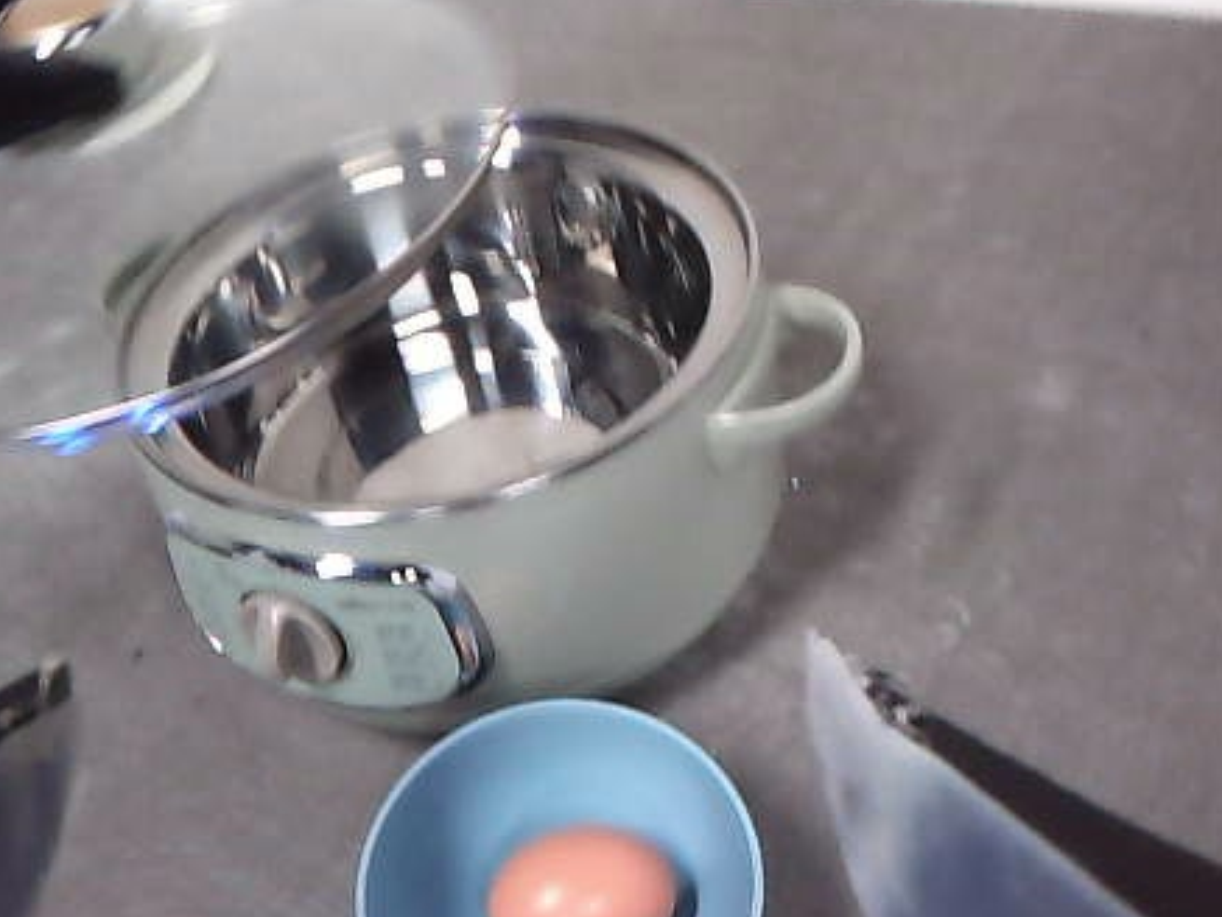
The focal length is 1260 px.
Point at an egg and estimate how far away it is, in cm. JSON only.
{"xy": [585, 898], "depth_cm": 38.3}
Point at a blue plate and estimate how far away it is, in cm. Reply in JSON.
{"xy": [412, 859], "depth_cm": 40.2}
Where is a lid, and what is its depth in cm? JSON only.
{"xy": [18, 264], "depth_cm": 43.9}
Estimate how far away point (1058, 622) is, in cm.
45.9
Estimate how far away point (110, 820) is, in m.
0.479
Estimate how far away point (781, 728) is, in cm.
45.2
